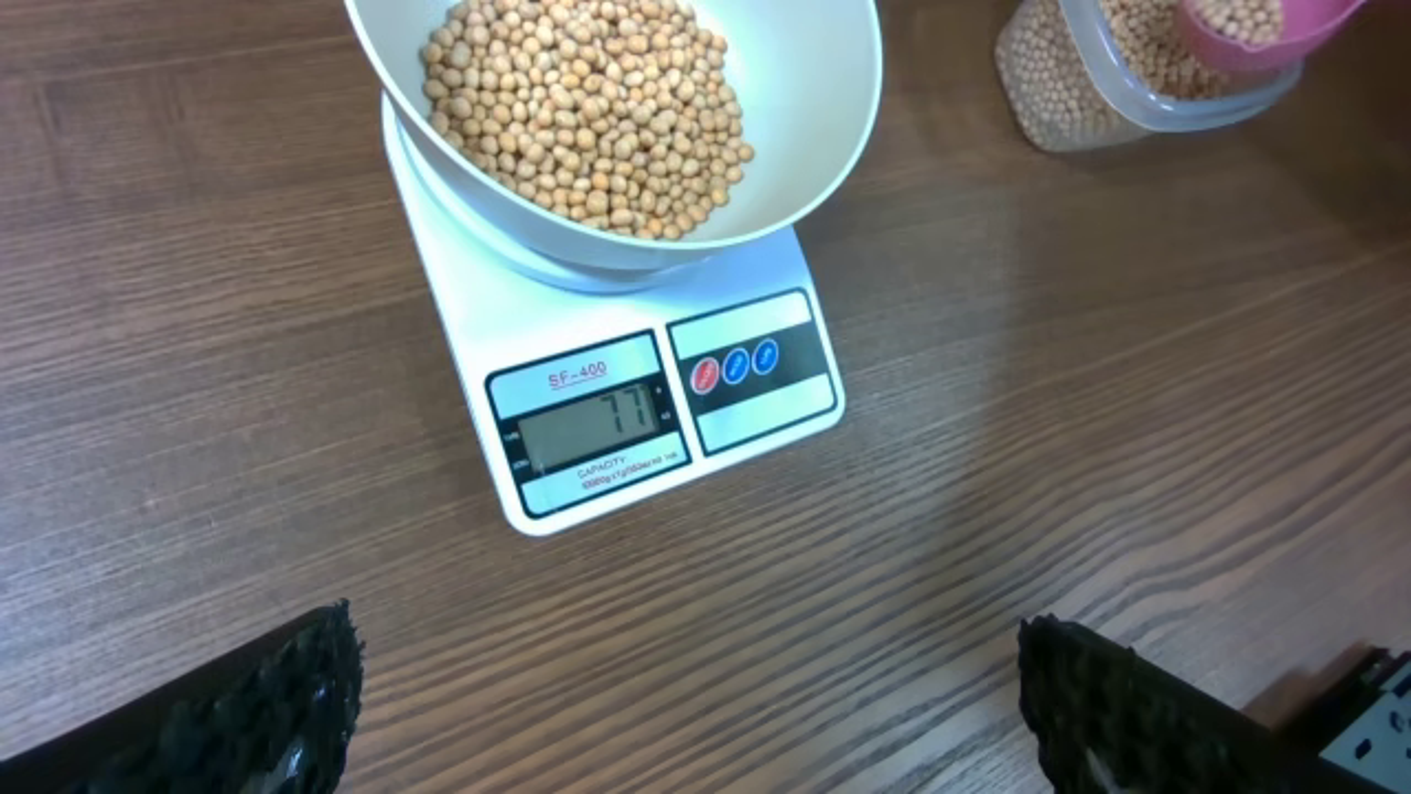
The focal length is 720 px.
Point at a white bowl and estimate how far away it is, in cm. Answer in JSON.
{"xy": [805, 43], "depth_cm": 26.5}
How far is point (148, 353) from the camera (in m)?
0.238
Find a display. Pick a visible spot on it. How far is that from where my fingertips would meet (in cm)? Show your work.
Where the fingertips would meet: at (701, 652), depth ≈ 9.5 cm
Display: at (580, 428), depth ≈ 26.8 cm
Ahead = object depth - fingertip depth = 26.8 - 9.5 = 17.3 cm
Right of the fingertips ≈ -4.7 cm
Down from the fingertips ≈ -2.2 cm
Total distance = √(ahead² + right² + down²) = √(17.3² + (-4.7)² + (-2.2)²) = 18.1 cm
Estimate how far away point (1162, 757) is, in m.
0.071
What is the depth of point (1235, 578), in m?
0.402
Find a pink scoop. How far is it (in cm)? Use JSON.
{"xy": [1310, 34], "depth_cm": 31.2}
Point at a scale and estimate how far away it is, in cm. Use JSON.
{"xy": [649, 373], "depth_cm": 28.0}
